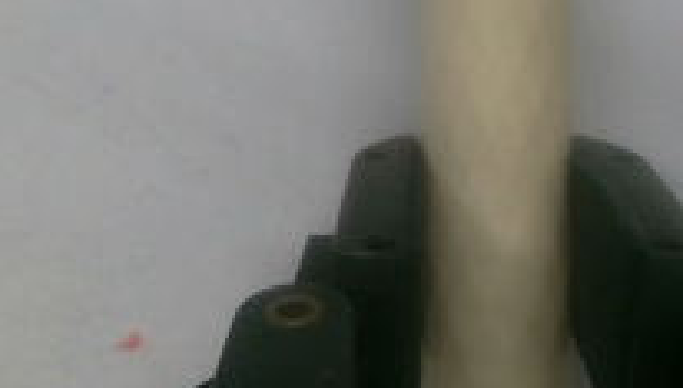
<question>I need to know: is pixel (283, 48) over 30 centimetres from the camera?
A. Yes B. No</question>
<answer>B</answer>
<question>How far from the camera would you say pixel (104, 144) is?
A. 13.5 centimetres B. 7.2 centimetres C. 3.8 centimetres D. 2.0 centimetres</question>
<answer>A</answer>
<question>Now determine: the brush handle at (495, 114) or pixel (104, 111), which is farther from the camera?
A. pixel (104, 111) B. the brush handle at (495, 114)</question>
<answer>A</answer>
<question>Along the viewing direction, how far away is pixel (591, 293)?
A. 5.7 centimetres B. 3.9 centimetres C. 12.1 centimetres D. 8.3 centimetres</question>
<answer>D</answer>
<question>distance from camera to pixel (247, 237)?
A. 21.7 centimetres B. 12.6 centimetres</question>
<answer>B</answer>
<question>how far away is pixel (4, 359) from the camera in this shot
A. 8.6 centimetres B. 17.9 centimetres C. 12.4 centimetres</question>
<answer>C</answer>
